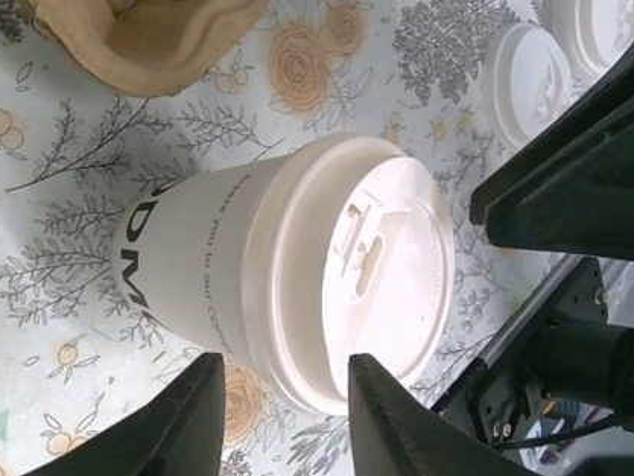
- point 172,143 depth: 29.1cm.
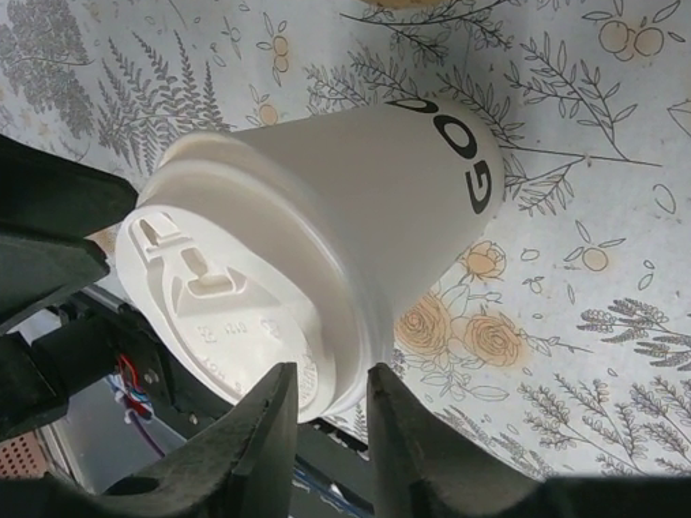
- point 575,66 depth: 20.0cm.
